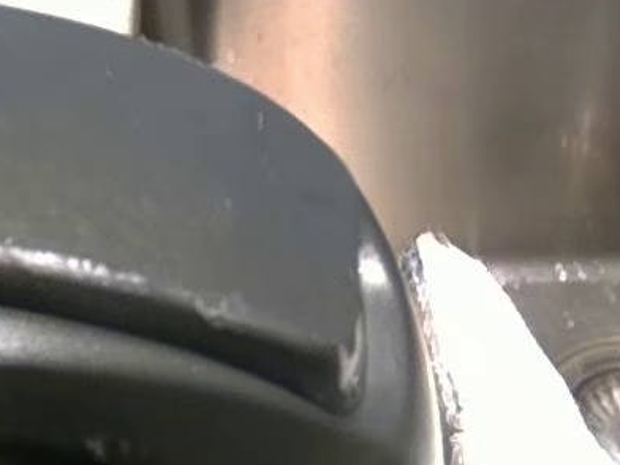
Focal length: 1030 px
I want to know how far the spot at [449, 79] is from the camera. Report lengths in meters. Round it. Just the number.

0.50

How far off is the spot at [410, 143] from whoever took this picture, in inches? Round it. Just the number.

21

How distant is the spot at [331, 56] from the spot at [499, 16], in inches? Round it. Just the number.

3

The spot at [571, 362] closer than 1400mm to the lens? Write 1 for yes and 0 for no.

1

